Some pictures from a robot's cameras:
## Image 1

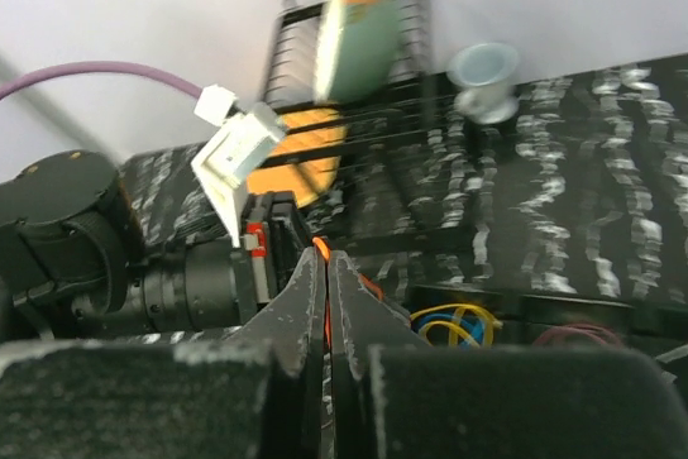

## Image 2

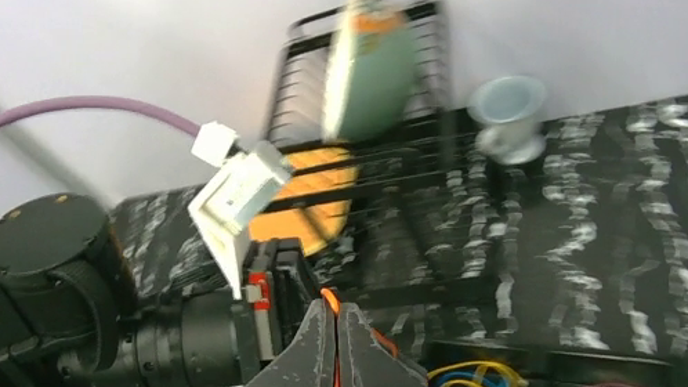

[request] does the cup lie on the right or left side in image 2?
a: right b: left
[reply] a
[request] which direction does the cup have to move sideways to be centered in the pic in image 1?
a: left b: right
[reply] a
